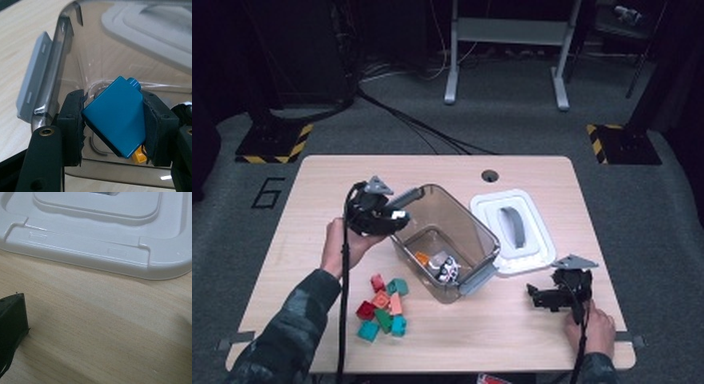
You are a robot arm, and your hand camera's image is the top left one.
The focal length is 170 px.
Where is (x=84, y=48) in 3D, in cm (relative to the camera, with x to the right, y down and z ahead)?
(-1.4, -5.7, 20.8)

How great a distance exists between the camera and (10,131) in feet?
0.79

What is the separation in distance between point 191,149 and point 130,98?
0.05 meters

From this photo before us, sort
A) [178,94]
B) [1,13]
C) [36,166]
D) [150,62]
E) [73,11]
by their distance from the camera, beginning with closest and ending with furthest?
1. [36,166]
2. [73,11]
3. [178,94]
4. [150,62]
5. [1,13]

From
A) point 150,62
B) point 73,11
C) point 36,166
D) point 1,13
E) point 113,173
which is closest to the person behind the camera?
point 36,166

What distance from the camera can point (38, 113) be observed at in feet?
0.38

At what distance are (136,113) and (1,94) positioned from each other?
0.24 metres

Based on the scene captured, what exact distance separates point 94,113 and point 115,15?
5.01 inches

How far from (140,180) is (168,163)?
27 millimetres

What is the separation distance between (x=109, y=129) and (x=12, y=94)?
0.22 m

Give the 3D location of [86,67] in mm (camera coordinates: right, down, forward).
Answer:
(-13, -39, 242)

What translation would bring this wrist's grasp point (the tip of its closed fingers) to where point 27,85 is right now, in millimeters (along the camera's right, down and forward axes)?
(-66, -16, 30)

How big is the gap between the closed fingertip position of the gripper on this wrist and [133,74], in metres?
0.18

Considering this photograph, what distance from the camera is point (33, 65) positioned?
153mm

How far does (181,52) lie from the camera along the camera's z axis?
0.877 feet

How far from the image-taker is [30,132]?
0.789 feet

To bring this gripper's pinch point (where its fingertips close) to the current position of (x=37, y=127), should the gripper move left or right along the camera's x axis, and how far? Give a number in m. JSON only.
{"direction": "left", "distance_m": 0.047}

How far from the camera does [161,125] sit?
0.07m

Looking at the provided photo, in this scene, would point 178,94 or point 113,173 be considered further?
point 178,94

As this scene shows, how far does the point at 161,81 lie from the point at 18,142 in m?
0.23

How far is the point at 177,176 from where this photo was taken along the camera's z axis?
0.07 m

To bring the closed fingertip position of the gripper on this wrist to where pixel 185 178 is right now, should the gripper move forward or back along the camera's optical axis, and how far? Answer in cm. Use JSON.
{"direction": "back", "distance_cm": 4.6}

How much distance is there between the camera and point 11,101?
262 millimetres

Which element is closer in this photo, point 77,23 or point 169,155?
point 169,155

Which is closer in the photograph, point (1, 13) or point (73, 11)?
point (73, 11)

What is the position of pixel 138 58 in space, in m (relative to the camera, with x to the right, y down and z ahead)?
(0.073, -0.064, 0.297)

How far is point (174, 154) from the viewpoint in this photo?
7.4 centimetres
